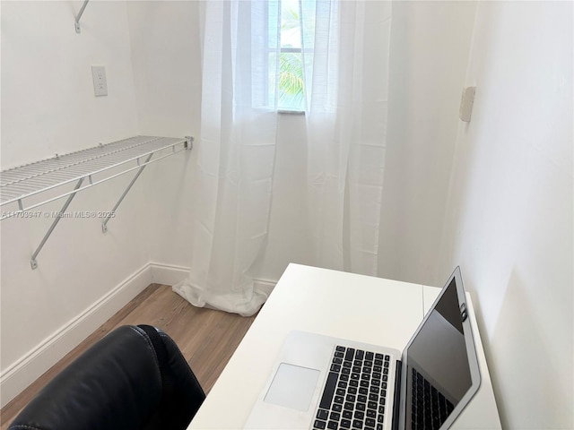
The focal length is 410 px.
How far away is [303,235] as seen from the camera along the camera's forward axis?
2.21 m

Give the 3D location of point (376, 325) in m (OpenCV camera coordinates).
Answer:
(0.23, 0.29, 1.06)

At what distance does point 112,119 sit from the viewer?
2062mm

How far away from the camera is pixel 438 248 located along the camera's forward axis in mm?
2012

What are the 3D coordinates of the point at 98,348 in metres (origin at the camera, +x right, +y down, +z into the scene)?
(-0.35, 0.25, 0.75)

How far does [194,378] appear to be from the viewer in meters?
0.89

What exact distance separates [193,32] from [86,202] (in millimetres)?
984

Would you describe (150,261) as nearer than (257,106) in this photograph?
No

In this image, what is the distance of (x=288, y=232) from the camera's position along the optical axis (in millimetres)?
2230

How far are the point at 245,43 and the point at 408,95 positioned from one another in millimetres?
781

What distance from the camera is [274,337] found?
99cm

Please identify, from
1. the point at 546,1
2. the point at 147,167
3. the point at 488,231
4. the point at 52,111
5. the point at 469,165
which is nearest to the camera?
the point at 546,1

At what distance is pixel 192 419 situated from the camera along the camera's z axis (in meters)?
0.81

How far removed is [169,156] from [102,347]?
5.41 feet

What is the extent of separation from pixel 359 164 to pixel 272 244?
0.69 meters

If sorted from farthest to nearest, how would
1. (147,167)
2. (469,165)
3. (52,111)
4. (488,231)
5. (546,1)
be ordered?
(147,167) > (52,111) > (469,165) > (488,231) > (546,1)

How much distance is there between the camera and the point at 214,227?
2.16 metres

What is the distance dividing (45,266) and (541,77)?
75.0 inches

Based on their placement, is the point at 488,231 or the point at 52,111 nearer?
the point at 488,231

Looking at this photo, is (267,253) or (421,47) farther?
(267,253)

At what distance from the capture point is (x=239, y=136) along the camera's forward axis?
1990 millimetres

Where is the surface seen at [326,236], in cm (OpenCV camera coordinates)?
(19, 10, 202)

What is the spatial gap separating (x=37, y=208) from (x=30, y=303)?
409 millimetres
